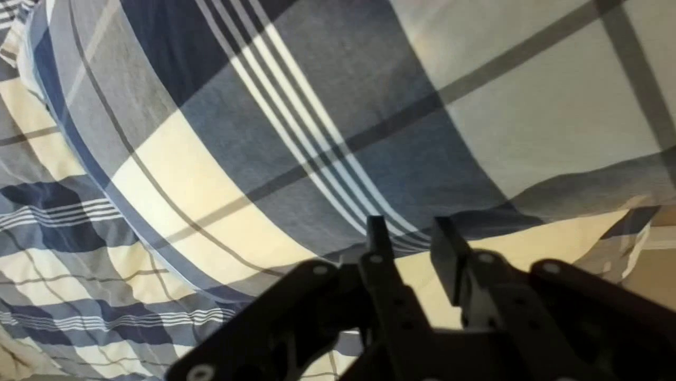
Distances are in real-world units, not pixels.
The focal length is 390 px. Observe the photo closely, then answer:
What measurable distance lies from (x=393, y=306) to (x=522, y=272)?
5.6 cm

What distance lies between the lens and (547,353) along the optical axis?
0.254 ft

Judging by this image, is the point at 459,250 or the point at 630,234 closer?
the point at 459,250

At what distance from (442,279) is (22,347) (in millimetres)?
1345

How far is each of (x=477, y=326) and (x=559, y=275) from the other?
0.096ft

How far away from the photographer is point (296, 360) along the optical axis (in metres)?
0.109

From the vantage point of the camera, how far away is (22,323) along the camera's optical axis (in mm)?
968

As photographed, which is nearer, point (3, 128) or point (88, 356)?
point (3, 128)

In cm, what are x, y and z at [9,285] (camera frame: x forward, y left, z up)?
(86.9, 74.0, -20.6)

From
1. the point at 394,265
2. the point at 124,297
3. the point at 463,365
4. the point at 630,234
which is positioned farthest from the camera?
the point at 124,297

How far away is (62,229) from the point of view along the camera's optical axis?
0.693 m

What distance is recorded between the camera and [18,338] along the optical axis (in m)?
1.032

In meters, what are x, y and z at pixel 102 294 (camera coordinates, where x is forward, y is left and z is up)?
(0.799, 0.489, -0.209)

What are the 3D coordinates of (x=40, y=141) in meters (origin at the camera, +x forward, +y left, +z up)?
(0.566, 0.437, 0.076)

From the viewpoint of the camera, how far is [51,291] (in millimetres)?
846

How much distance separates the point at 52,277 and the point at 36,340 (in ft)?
1.143

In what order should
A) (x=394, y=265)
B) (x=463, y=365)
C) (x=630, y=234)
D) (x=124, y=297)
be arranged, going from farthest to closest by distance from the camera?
(x=124, y=297)
(x=630, y=234)
(x=394, y=265)
(x=463, y=365)

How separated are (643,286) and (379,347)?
1445 mm

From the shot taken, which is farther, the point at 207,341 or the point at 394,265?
the point at 394,265

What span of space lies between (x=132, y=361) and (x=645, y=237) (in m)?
1.090

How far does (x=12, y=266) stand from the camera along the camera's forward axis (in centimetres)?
82.4

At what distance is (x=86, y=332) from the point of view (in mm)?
920

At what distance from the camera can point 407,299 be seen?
99 millimetres
